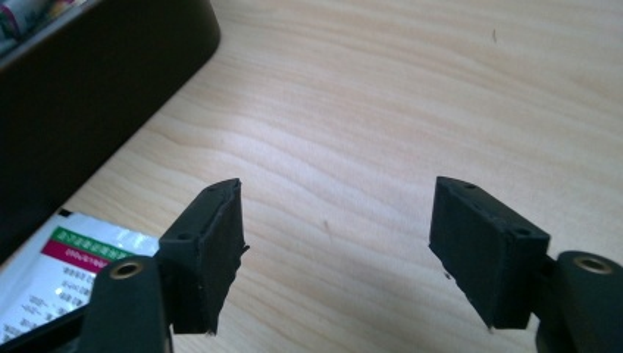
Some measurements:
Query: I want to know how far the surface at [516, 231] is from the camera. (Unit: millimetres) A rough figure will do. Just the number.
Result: 67
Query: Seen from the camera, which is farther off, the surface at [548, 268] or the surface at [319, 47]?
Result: surface at [319, 47]
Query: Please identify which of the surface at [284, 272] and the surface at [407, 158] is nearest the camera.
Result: surface at [284, 272]
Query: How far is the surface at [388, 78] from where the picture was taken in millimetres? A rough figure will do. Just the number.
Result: 186
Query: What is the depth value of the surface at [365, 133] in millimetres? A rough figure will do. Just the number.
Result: 168
